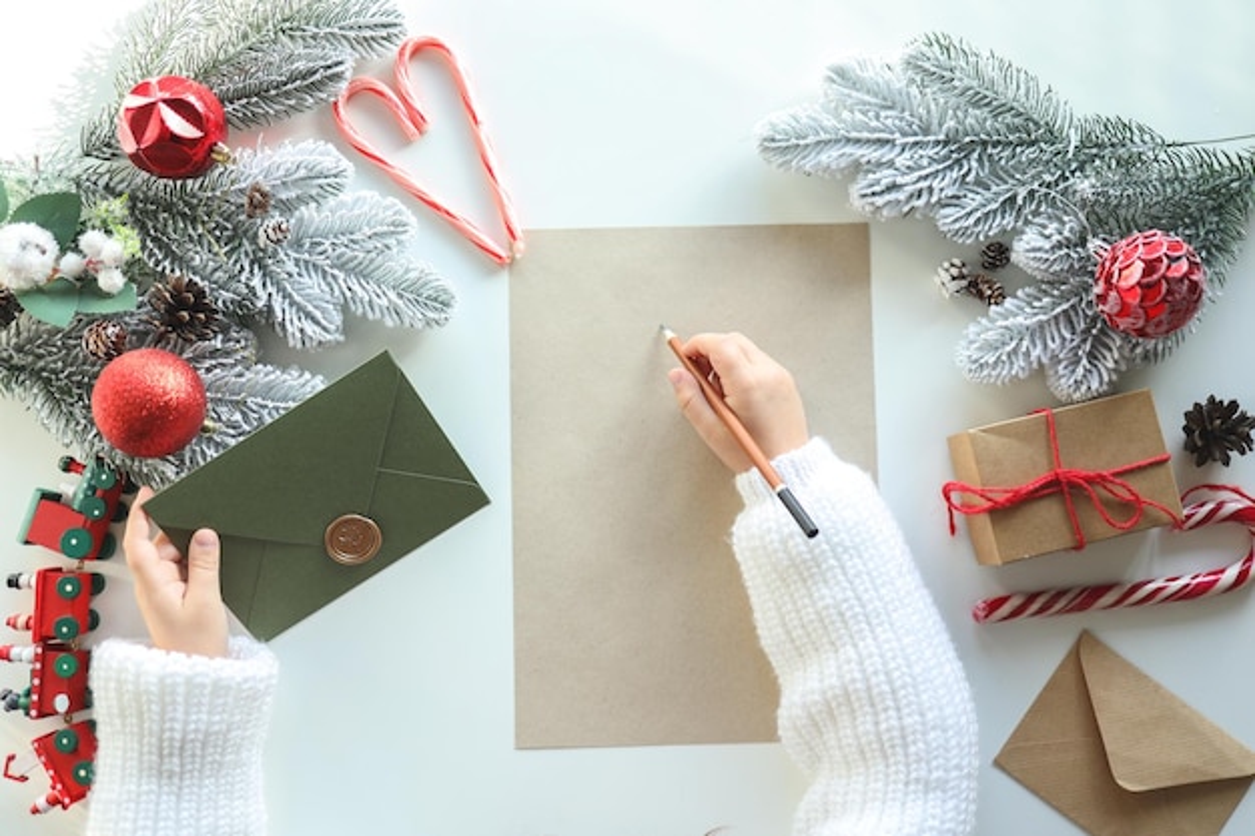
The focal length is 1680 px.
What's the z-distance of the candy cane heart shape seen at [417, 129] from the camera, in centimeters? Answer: Roughly 94.9 cm.
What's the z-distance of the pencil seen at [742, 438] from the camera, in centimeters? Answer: Roughly 90.3 cm.
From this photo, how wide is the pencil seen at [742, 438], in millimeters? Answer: Roughly 8 mm.
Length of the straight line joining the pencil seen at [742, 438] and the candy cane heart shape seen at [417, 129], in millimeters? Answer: Roughly 254 mm.
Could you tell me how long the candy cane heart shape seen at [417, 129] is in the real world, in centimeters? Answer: Roughly 13.1 cm.
